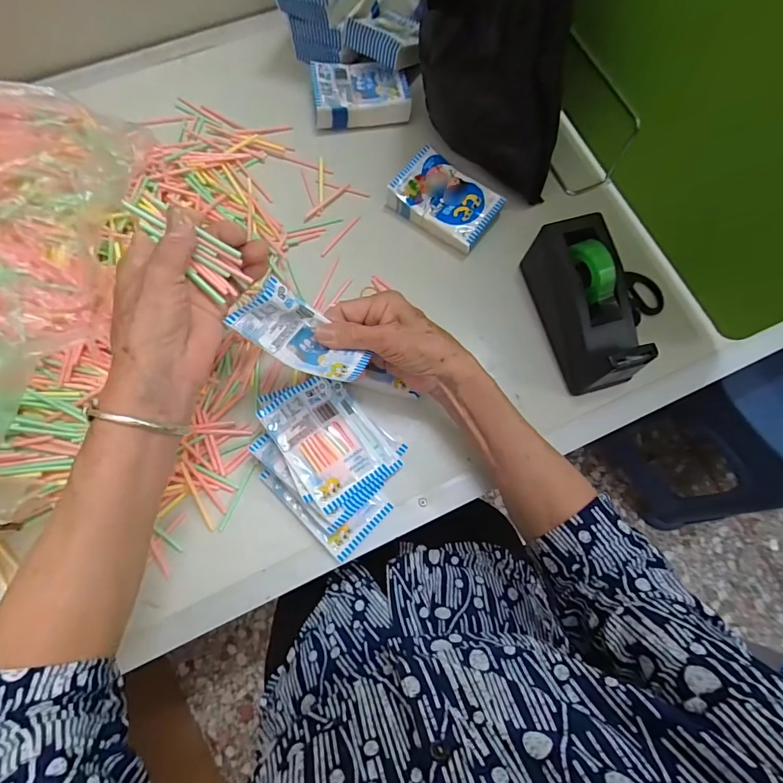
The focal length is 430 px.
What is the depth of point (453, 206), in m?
0.441
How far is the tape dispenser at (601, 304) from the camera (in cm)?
39.9
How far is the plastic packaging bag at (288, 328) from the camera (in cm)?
32.7
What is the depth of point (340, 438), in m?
0.370
